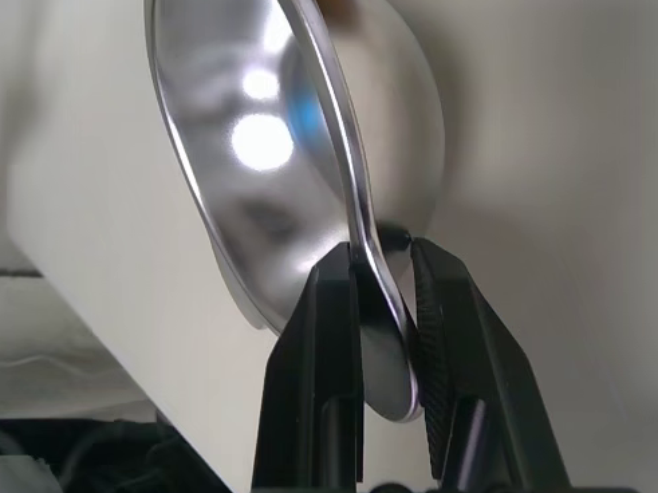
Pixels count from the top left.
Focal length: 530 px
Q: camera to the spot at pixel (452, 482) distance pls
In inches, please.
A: about 3.0 in
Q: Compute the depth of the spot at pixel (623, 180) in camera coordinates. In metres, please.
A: about 0.135 m
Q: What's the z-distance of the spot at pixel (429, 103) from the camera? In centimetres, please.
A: about 11.8 cm
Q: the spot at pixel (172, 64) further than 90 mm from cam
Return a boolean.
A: true
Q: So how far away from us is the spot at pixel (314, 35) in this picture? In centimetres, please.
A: about 7.8 cm
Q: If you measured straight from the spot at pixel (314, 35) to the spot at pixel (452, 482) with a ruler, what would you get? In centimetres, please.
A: about 6.8 cm
